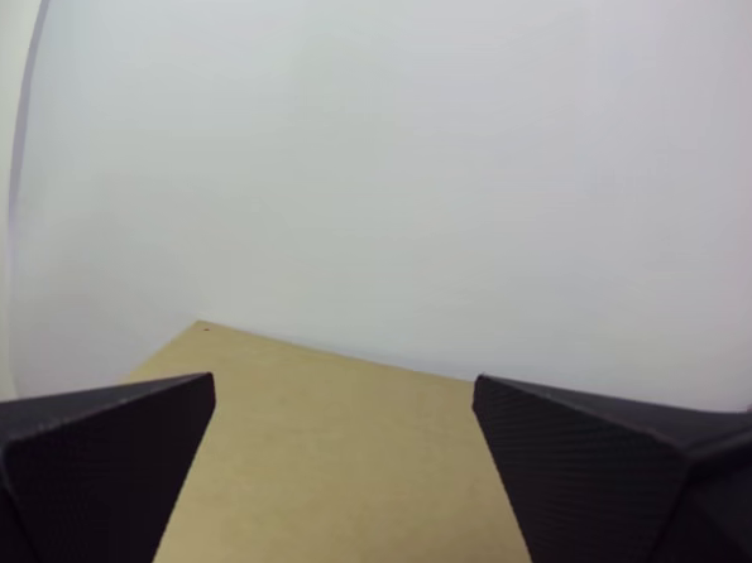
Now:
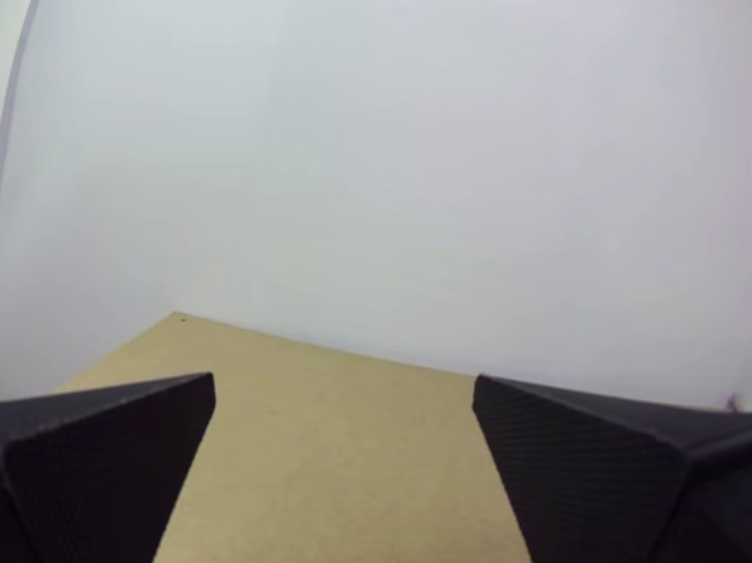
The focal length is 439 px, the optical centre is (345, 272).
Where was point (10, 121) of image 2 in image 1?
[25, 126]
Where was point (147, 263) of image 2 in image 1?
[167, 270]
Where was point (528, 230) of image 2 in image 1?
[550, 239]
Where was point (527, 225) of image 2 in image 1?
[549, 234]
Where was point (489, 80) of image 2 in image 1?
[513, 84]
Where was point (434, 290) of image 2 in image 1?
[454, 299]
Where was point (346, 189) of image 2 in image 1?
[367, 198]
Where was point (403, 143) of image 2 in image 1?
[425, 150]
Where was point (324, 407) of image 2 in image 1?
[343, 420]
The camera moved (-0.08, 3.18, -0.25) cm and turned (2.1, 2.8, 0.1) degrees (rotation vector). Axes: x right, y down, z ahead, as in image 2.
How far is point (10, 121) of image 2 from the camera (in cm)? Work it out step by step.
Match in image 1: (25, 126)
Lens distortion: too large to triangulate
Estimated depth ~ 55.1 cm
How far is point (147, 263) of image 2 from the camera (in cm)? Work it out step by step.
Match in image 1: (167, 270)
Lens distortion: too large to triangulate
Estimated depth ~ 57.1 cm
